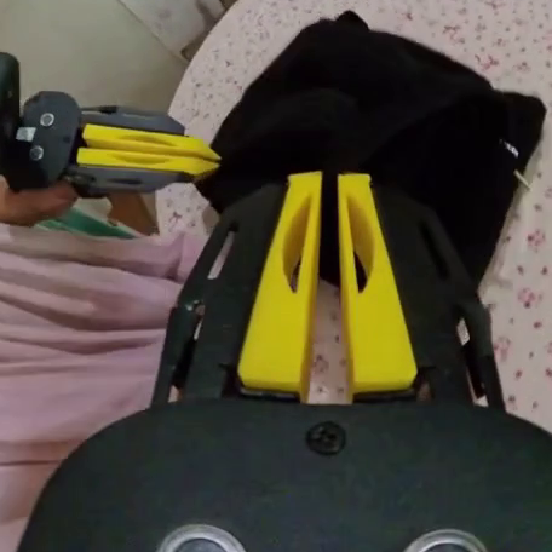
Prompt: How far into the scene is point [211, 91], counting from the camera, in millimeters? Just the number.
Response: 534

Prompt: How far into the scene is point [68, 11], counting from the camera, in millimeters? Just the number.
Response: 1153

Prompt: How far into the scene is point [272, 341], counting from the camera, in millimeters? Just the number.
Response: 74

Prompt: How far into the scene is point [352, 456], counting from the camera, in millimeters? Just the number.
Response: 52

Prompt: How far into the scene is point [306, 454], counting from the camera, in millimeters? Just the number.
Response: 53

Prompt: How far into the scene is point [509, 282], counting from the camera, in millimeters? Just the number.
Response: 223

